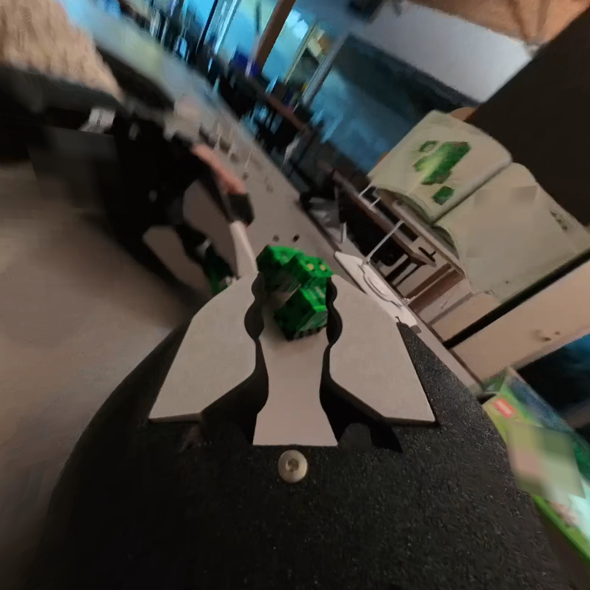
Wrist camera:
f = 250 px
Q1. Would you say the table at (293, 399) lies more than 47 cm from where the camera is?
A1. No.

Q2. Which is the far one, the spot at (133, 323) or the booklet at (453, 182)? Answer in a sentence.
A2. I'd go with the booklet at (453, 182).

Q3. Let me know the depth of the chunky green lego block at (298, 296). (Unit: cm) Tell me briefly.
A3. Approximately 25.2 cm.

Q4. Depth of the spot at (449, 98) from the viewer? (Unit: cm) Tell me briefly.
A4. Maybe 353.9 cm.

